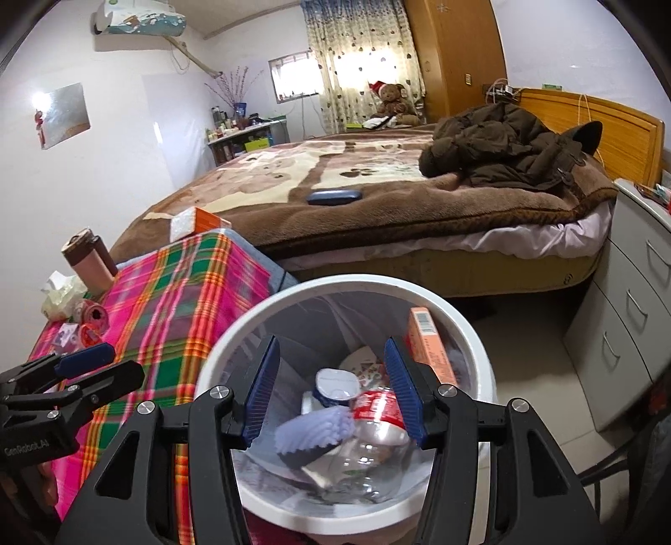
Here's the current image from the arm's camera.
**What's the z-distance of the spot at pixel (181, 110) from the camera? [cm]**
166.9 cm

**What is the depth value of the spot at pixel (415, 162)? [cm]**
88.0 cm

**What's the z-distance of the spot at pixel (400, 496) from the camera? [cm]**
14.3 cm

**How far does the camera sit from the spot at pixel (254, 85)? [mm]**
2051 mm

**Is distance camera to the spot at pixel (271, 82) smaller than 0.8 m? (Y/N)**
N

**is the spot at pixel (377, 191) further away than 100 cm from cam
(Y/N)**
N

